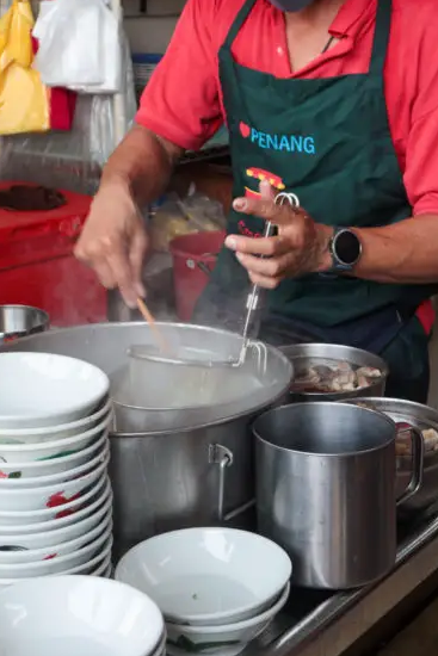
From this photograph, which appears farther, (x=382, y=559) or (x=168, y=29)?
(x=168, y=29)

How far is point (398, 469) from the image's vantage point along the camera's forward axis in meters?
1.33

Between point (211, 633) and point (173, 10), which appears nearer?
point (211, 633)

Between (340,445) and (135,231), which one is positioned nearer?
(340,445)

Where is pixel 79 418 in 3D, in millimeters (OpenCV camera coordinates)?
(-139, 89, 1030)

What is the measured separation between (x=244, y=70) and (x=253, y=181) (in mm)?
229

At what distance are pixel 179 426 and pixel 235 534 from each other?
0.13 meters

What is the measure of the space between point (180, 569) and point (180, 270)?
256cm

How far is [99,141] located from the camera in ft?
11.6

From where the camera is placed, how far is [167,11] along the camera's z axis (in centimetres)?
430

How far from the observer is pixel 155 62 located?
145 inches

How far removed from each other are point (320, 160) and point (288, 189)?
0.10 metres

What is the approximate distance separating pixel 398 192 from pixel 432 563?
766 millimetres

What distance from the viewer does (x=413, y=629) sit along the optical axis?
1476 mm

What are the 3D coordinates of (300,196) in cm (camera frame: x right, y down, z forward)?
(16, -25, 195)

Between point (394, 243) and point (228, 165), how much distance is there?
265 centimetres

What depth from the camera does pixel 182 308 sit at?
12.2ft

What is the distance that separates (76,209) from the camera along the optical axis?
10.2 feet

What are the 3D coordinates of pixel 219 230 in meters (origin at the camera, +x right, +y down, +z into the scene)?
(0.00, -0.37, 3.86)

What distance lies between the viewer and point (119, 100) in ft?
11.2

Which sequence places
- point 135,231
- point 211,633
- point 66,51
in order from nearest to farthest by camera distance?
point 211,633
point 135,231
point 66,51

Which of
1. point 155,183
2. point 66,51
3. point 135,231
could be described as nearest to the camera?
point 135,231

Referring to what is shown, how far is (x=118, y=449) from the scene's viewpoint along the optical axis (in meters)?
1.13
